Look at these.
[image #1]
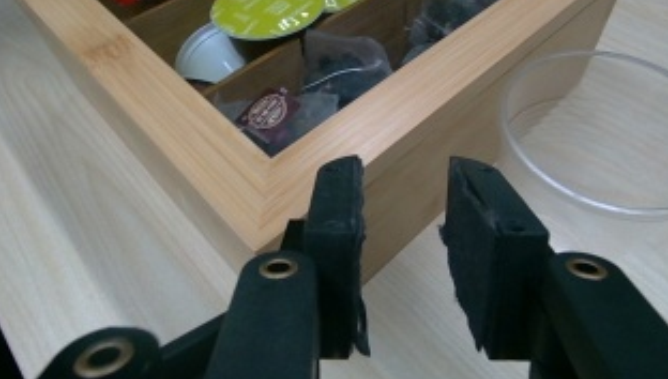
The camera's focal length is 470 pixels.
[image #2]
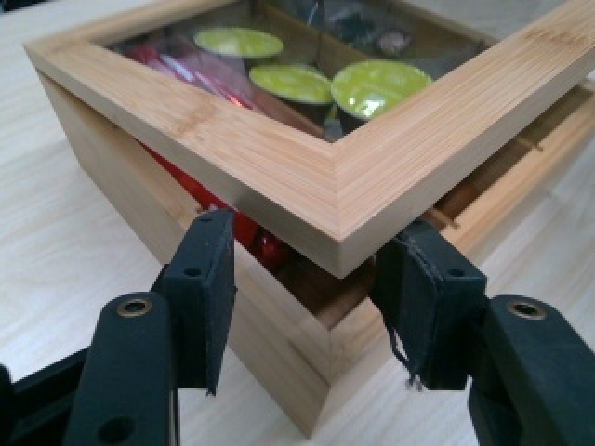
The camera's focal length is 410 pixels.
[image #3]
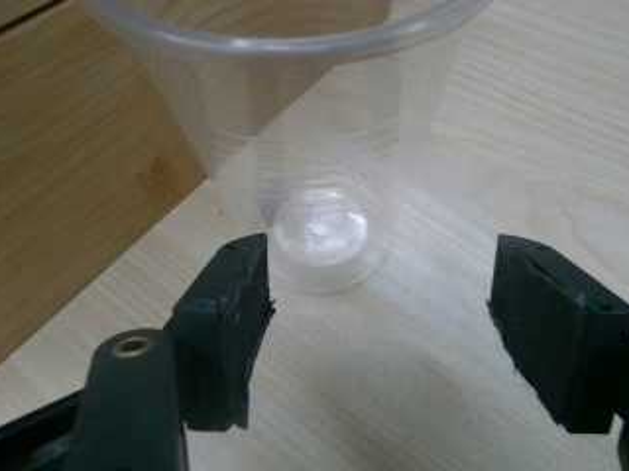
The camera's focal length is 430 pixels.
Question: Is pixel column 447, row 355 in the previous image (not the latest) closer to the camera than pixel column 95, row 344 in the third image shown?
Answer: Yep

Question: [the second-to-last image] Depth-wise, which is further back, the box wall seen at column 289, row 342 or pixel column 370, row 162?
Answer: The box wall seen at column 289, row 342

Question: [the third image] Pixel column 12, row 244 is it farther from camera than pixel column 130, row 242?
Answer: Nope

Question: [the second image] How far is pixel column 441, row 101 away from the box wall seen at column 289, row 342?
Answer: 8.5 centimetres

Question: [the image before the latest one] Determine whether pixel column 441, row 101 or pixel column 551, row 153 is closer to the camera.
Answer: Pixel column 441, row 101

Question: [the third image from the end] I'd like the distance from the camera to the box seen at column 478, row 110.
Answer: 18.7 centimetres

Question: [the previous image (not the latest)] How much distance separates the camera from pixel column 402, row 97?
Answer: 19.8 centimetres

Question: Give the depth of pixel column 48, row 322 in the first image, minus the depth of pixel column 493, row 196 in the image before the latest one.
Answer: 5.2 centimetres

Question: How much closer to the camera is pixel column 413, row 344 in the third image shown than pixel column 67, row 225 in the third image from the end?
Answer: 12.3 centimetres

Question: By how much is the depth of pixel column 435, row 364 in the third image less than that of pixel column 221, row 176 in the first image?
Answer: 2.5 centimetres

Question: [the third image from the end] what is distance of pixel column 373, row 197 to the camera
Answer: 16.6 centimetres

